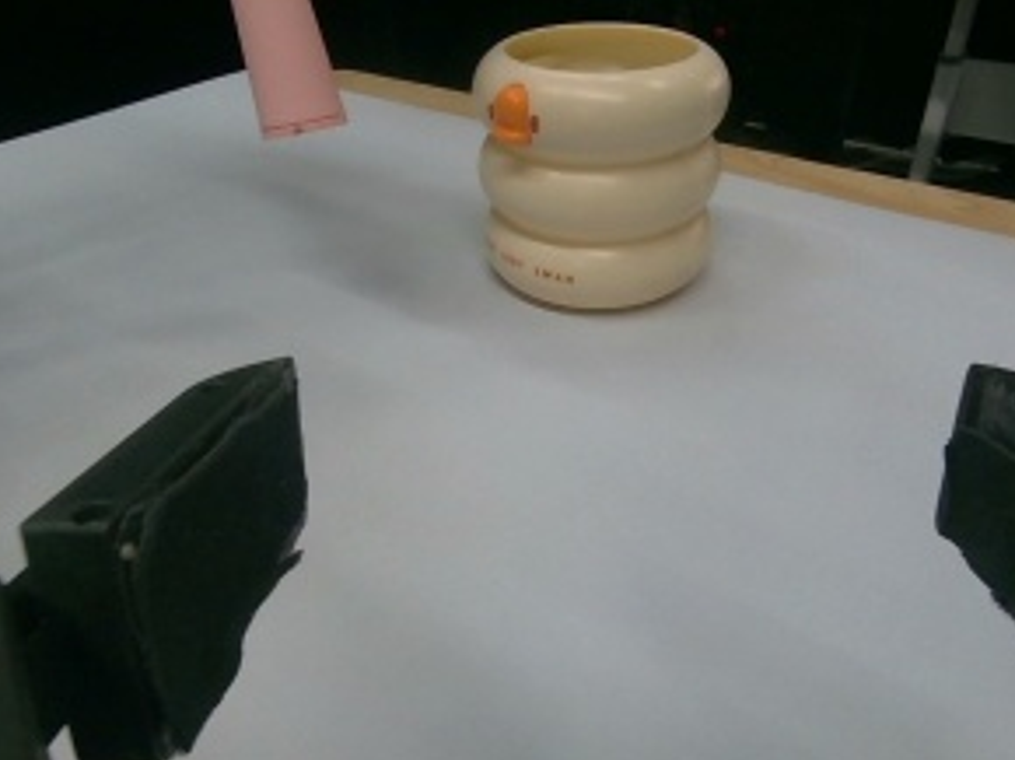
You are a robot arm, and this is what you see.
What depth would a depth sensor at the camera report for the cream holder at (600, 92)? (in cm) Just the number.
27.2

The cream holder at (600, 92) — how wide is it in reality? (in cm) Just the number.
9.7

